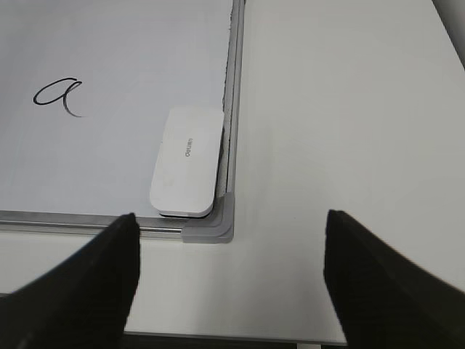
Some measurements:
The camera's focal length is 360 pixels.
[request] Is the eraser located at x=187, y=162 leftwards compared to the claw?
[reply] yes
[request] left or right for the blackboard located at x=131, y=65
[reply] left
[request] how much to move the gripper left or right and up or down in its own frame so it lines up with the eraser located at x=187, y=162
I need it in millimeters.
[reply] 39 to the left and 73 down
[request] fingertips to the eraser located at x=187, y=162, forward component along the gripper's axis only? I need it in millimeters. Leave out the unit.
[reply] 220
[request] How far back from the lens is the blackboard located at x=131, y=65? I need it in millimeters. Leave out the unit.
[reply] 483
